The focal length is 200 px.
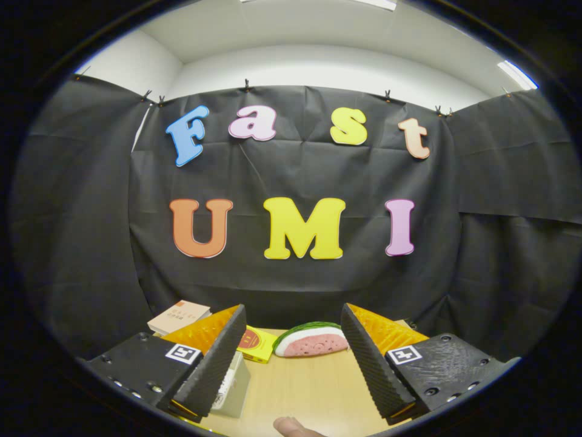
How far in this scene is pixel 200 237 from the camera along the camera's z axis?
2.660 ft

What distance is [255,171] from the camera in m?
0.813

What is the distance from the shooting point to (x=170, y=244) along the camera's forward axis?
80.4 centimetres

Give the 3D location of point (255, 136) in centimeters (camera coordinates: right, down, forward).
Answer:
(-16.4, -42.4, 80.5)

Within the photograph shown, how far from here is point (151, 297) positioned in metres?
0.788

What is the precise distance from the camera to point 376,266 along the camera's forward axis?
0.823m

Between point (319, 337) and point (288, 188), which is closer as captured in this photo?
point (319, 337)

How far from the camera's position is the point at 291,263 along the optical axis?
2.682 ft

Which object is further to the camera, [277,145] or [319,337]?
[277,145]

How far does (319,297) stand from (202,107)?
4.117 ft

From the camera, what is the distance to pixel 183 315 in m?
0.606

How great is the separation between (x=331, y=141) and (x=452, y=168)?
766 mm

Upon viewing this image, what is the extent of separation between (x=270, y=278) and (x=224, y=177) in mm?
549

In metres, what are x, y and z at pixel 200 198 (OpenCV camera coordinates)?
(-0.410, -0.104, 0.813)

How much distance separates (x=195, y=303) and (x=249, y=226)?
541mm

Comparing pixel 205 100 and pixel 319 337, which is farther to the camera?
pixel 205 100

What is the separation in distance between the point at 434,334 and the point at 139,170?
7.201ft

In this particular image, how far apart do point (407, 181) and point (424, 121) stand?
1.693 feet

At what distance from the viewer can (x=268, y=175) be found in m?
0.813

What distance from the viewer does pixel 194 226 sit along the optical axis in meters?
0.810

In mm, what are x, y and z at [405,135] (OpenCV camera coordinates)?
(601, -513, 815)
